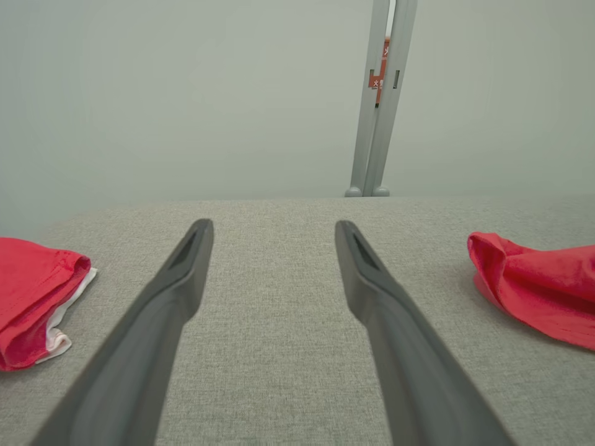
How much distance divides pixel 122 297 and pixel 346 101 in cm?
55.7

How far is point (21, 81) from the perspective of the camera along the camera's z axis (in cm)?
53.1

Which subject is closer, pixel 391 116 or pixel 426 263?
pixel 426 263

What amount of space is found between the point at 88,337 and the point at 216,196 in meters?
0.527

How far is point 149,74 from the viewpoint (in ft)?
1.829

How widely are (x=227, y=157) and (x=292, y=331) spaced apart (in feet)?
1.699

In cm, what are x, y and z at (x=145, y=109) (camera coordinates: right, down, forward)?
(-31.7, -23.8, 59.2)

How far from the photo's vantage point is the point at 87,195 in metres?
0.679

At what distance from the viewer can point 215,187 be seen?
704 millimetres

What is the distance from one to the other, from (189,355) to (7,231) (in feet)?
2.805

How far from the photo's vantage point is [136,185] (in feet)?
2.232

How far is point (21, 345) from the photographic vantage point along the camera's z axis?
0.185m

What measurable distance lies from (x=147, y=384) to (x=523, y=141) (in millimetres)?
878

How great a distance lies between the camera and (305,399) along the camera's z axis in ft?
0.621

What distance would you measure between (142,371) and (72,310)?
241 millimetres

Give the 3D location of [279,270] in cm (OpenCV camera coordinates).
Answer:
(-1.8, 4.4, 28.3)

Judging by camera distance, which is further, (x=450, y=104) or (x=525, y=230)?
(x=450, y=104)

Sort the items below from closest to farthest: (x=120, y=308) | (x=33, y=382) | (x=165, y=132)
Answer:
(x=33, y=382) → (x=120, y=308) → (x=165, y=132)

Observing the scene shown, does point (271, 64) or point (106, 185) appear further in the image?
point (106, 185)

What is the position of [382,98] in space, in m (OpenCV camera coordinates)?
(0.174, -0.258, 0.637)

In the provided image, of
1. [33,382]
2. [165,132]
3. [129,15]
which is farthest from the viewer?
[165,132]

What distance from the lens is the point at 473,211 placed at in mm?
401

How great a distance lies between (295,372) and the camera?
0.203m
